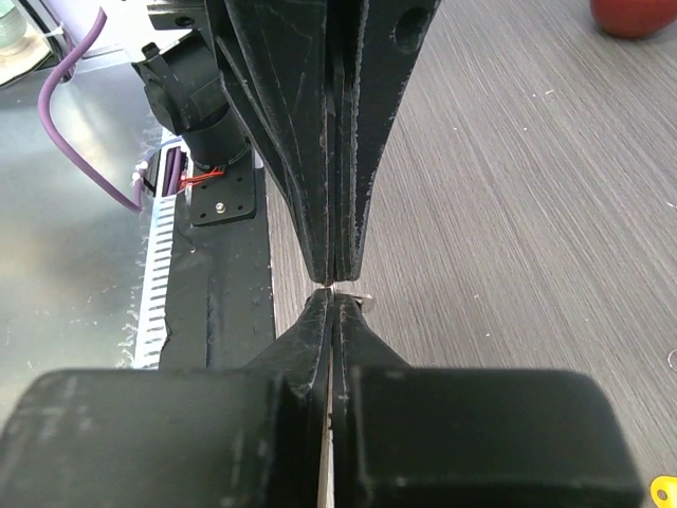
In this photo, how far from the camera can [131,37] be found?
0.33 meters

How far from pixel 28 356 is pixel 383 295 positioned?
0.33 m

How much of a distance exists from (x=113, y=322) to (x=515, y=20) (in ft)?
1.96

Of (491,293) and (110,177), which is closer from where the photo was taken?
(491,293)

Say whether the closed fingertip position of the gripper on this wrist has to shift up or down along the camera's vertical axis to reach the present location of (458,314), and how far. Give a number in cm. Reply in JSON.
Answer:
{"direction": "down", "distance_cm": 3.3}

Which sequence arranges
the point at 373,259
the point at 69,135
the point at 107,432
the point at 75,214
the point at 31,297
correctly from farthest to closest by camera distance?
the point at 69,135 > the point at 75,214 > the point at 31,297 > the point at 373,259 > the point at 107,432

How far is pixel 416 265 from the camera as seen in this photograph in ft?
1.22

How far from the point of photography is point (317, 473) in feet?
0.24

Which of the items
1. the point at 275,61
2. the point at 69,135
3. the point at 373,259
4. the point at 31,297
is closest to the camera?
the point at 275,61

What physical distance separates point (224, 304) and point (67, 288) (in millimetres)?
174

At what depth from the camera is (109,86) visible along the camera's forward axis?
23.60 inches

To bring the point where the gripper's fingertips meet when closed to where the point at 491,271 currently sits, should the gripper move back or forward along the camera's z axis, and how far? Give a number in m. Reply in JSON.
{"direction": "forward", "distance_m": 0.208}

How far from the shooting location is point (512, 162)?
417mm

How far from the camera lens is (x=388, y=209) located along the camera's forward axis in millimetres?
409

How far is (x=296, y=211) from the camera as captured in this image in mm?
135

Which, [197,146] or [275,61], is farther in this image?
[197,146]

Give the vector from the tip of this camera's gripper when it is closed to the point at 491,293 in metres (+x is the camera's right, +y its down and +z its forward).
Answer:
(0.130, 0.016, 0.198)

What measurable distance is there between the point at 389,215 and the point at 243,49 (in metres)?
0.33

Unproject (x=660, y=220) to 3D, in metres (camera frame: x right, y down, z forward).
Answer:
(0.281, -0.029, 0.359)

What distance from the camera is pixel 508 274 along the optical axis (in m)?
0.35

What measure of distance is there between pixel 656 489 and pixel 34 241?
1.950ft

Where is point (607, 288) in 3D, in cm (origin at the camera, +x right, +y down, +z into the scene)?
(21.8, 2.8, 33.4)

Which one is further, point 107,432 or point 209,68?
point 209,68

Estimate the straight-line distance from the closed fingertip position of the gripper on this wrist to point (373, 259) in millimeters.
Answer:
234

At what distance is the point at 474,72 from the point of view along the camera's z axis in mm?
498

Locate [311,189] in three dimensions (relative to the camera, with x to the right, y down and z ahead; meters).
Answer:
(-0.008, -0.017, 0.109)

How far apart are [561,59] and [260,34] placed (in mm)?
528
